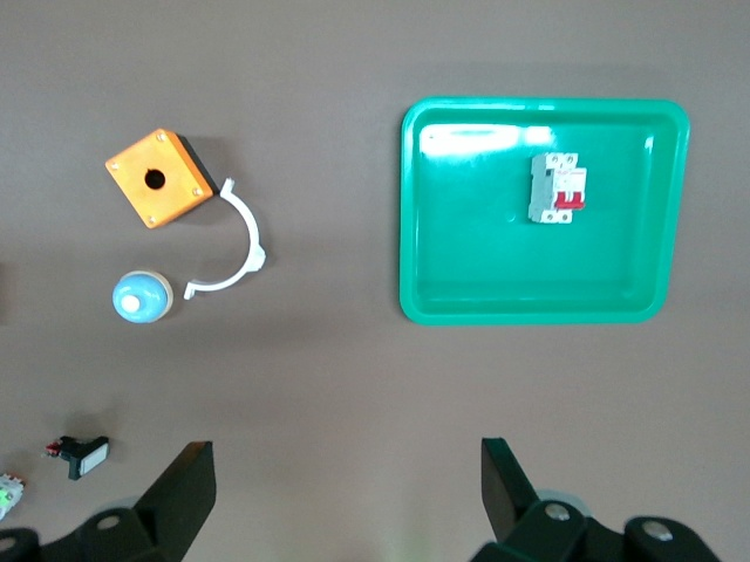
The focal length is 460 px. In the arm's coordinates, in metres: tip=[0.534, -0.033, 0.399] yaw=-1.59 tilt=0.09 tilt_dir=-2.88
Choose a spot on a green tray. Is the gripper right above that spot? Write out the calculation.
Green tray: pixel (481, 264)
Where the gripper would land: (357, 265)
Offset right in the picture ≈ 0.154 m
Offset up in the picture ≈ -0.001 m
Picture right, in the arm's axes = (cos(yaw), sin(yaw)) = (cos(-1.59), sin(-1.59)) = (-0.019, -1.000)
Picture up, in the arm's axes = (-sin(yaw), cos(yaw)) = (1.000, -0.019)
Move = offset right · picture right + offset up · picture up = 0.154 · (-0.019, -1.000) + (-0.001) · (1.000, -0.019) = (-0.004, -0.154) m
New position = tip + move = (0.534, -0.033) + (-0.004, -0.154) = (0.530, -0.187) m
Length of the move = √((-0.004)² + (-0.154)²) = 0.154 m
Lined up (within 0.02 m)? 0.154 ≥ 0.02, so no
